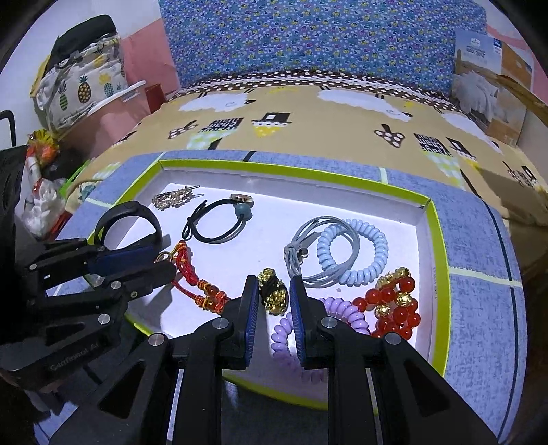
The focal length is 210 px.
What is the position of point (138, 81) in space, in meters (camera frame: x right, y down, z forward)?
(-0.953, -1.056, 0.989)

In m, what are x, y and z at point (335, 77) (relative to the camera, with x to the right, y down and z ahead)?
(0.316, -0.766, 0.826)

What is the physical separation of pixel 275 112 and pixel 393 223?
0.501 m

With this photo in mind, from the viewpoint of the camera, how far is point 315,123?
0.464 meters

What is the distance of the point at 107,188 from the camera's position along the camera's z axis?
0.255 metres

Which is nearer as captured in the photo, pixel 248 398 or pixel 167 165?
pixel 248 398

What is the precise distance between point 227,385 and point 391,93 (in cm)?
108.2

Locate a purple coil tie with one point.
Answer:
(342, 308)

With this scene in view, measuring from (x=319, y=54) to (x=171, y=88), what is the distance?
37.32 inches

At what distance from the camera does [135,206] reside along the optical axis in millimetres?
135

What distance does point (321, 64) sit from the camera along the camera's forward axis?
853 millimetres

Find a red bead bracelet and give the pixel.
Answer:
[393, 305]

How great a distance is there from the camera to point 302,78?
831 millimetres

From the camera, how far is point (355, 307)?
10.6 centimetres

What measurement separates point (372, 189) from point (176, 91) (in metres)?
1.432

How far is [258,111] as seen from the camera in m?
0.551

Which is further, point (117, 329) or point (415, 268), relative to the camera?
point (415, 268)

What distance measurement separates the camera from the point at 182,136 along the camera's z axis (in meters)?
0.479

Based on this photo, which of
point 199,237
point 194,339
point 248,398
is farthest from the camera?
point 199,237
